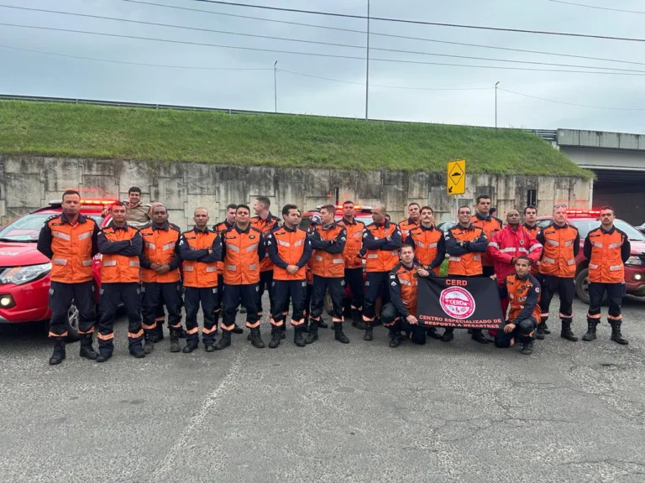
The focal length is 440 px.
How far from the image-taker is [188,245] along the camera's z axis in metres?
5.89

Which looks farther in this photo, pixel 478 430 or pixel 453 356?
pixel 453 356

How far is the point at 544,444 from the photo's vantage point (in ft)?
11.5

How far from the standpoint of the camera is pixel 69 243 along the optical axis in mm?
5488

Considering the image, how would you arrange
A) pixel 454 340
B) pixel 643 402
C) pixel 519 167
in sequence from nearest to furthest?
pixel 643 402 < pixel 454 340 < pixel 519 167

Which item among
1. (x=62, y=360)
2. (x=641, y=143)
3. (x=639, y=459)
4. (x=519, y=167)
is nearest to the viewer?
(x=639, y=459)

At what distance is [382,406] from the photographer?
13.7 feet

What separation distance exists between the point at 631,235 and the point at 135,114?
19391 mm

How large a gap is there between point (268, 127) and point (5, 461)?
19901mm

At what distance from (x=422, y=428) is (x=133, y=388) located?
2929 mm

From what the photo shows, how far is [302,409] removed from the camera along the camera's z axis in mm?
4094

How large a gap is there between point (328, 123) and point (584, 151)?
1602 centimetres

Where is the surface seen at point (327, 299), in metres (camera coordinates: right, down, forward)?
(0.09, 1.11, 8.38)

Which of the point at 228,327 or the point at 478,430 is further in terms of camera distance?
the point at 228,327

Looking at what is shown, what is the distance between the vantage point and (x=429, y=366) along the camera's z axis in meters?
5.35

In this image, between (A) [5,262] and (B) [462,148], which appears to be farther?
(B) [462,148]

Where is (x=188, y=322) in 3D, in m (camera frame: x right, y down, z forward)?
(-1.79, 1.08, 5.92)

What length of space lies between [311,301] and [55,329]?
3.31 meters

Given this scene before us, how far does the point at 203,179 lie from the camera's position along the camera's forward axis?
1703cm

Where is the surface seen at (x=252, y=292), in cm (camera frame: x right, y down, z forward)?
(-97, 70, 611)

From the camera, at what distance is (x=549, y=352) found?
5949 millimetres

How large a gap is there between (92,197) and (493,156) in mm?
18925

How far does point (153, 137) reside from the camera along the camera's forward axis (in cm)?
1844
